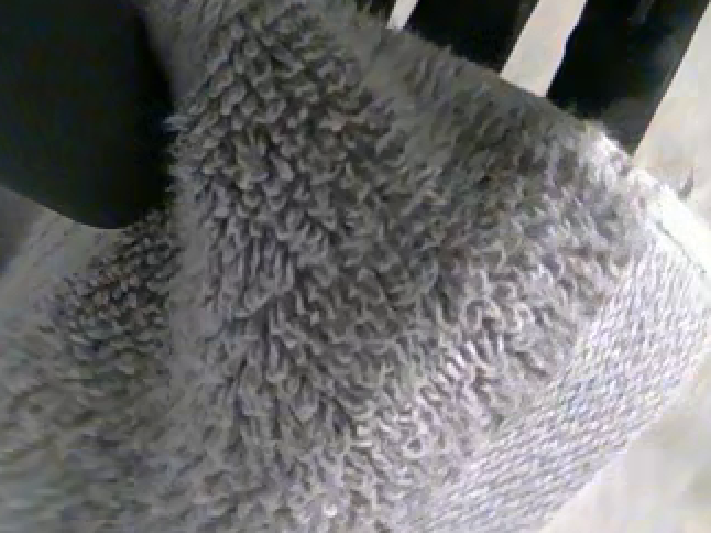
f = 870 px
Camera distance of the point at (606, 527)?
about 0.650 m
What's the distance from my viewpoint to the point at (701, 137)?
about 0.623 m
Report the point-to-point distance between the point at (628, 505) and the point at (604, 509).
about 0.017 m
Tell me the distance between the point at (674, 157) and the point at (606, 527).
about 0.269 m
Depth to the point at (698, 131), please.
about 0.623 m
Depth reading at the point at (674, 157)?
about 0.628 m
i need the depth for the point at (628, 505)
about 0.645 m
